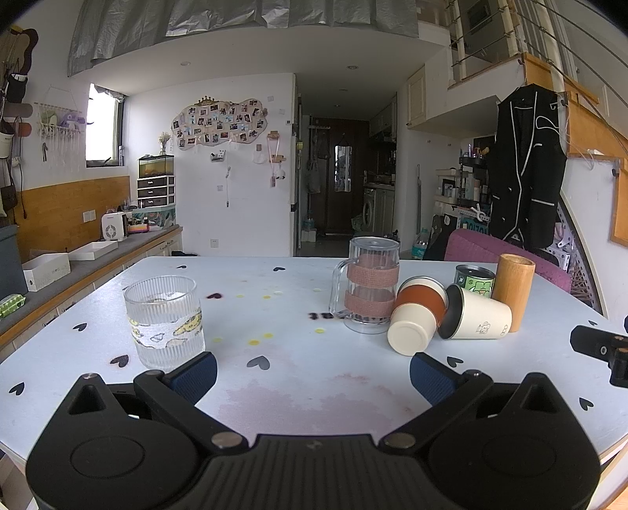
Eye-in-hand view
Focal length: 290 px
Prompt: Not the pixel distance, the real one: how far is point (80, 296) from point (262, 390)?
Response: Around 1.482 m.

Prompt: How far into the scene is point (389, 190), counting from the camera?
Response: Depth: 3.141 m.

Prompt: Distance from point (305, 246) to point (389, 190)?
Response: 1.363 m

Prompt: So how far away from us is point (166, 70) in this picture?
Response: Maybe 1.682 m.

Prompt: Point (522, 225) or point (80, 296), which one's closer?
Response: Looks like point (522, 225).

